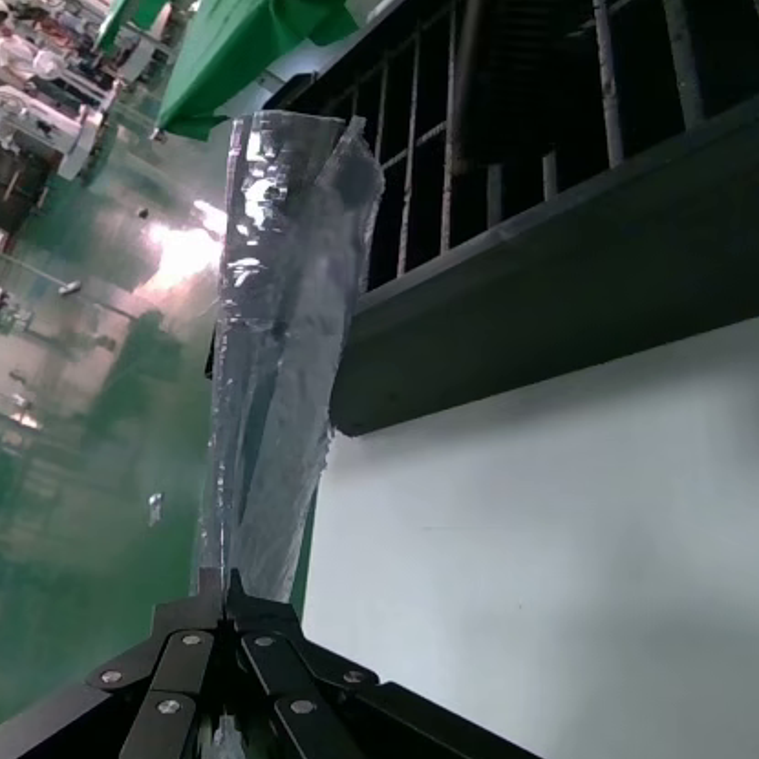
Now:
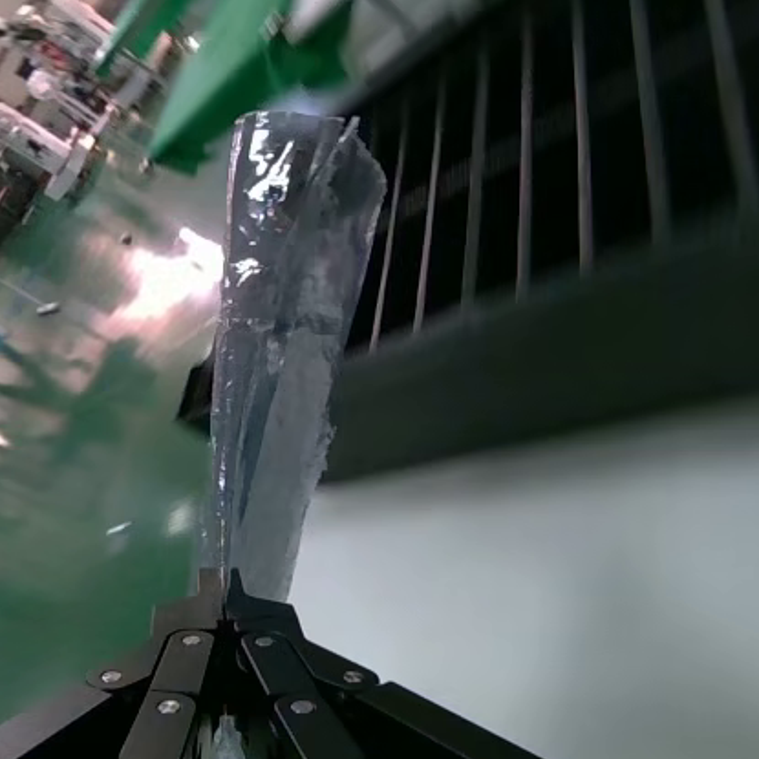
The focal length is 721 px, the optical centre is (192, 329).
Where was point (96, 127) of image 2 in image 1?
[103, 102]
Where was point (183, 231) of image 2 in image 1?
[198, 202]
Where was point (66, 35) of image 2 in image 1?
[68, 11]
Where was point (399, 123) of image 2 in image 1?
[411, 57]
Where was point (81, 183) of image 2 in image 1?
[93, 161]
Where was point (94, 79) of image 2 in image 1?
[98, 54]
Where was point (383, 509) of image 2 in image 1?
[416, 449]
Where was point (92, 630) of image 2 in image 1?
[134, 599]
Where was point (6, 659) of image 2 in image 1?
[52, 632]
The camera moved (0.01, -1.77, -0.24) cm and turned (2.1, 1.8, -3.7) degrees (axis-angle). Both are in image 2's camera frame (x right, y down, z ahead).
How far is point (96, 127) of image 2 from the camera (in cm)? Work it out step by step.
In image 1: (103, 102)
Lens distortion: small
Without the rotation = (103, 102) rotated by (-2.1, -1.8, 3.7) degrees = (95, 124)
Shift in y = 124 - 127 = -3 px, too small to triangulate
Depth ≈ 605.2 cm
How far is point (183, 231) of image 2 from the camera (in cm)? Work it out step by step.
In image 1: (198, 202)
Lens distortion: small
Without the rotation = (198, 202) rotated by (-2.1, -1.8, 3.7) degrees = (183, 229)
Shift in y = 229 - 231 = -2 px, too small to triangulate
Depth ≈ 369.2 cm
